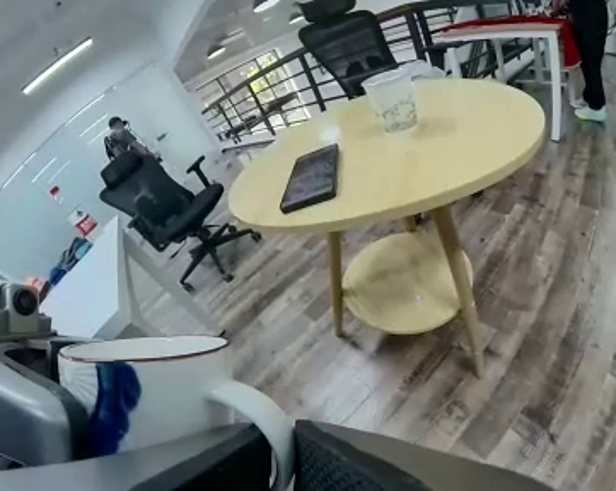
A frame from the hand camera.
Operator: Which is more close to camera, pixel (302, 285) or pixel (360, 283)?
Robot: pixel (360, 283)
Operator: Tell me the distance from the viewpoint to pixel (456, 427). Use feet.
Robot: 1.9
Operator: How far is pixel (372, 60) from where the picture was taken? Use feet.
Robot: 4.1
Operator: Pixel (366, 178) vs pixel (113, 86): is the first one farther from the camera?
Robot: No.
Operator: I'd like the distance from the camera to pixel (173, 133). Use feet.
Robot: 15.6
